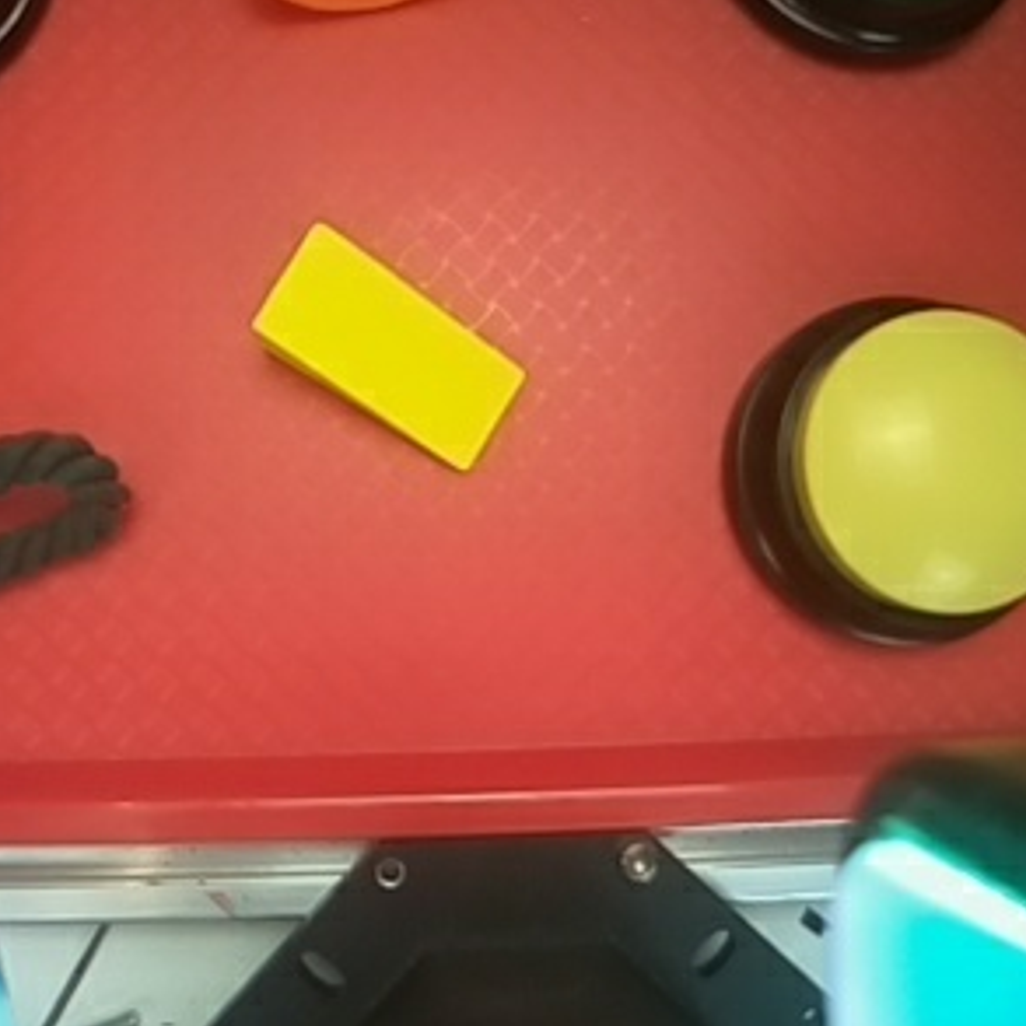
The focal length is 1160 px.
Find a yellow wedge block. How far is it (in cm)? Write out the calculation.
Pixel: (386, 344)
Edge pixels: (281, 278), (503, 418)
Span in pixels = sqrt((503 - 281)**2 + (418 - 278)**2) = 262 px
Physical span ~ 6.3 cm
Depth = focal length * physical span / span in pixels = 1160 * 6.3 / 262 = 27.9 cm
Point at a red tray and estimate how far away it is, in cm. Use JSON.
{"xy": [418, 677], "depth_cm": 28.8}
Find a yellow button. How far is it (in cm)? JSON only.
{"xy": [933, 463], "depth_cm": 25.7}
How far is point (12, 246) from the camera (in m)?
0.294
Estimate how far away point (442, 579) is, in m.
0.290
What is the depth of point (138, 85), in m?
0.298
